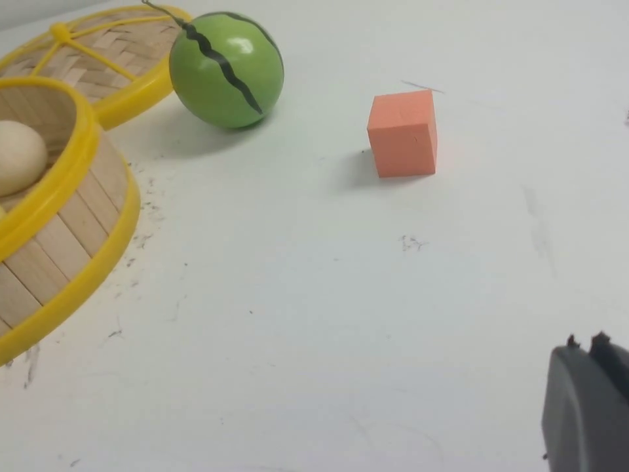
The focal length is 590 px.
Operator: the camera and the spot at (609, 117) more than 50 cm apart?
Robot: No.
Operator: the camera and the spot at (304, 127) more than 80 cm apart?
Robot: No.
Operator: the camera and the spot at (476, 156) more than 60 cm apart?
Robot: No.
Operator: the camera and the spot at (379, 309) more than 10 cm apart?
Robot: Yes.
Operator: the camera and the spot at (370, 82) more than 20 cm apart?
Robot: Yes.
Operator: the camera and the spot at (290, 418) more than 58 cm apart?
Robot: No.
